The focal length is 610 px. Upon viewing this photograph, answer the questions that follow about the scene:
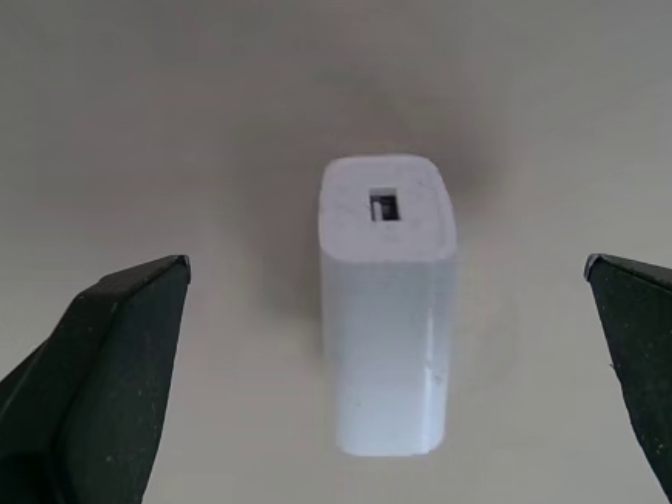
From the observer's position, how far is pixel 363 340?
0.345 ft

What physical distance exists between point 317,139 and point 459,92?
0.089 feet

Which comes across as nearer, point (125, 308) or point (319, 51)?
point (125, 308)

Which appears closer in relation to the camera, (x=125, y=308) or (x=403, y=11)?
(x=125, y=308)

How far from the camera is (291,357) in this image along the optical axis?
0.452 feet

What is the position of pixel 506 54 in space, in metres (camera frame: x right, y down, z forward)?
(0.030, -0.035, 0.105)

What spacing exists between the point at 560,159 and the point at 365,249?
0.05 metres

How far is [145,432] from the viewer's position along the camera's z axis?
3.17 inches

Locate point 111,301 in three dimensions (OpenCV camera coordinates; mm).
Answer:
(-27, 6, 74)

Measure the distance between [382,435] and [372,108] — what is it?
0.06 m

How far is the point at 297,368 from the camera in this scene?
0.14 meters

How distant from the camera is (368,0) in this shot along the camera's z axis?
100 millimetres

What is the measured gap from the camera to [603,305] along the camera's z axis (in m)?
0.10

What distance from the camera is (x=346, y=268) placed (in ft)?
0.32

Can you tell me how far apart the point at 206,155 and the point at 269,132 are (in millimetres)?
13

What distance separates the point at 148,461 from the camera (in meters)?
0.08

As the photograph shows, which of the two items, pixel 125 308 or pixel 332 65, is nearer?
pixel 125 308

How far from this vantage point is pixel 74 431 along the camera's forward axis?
61 millimetres

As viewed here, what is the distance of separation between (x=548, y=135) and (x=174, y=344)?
0.252 ft

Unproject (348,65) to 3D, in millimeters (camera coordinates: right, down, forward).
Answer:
(2, -33, 106)

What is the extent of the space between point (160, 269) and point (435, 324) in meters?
0.05
